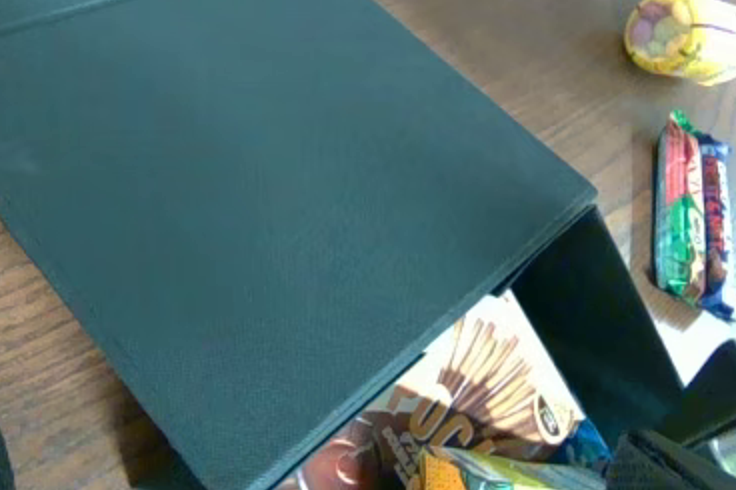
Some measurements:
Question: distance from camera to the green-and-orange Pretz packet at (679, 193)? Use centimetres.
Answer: About 43.5 centimeters from the camera.

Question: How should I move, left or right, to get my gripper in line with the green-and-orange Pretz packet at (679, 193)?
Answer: The answer is right.

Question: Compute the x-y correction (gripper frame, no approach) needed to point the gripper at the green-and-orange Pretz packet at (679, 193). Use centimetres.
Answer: Shift 25.2 centimeters to the right and 9.7 centimeters down.

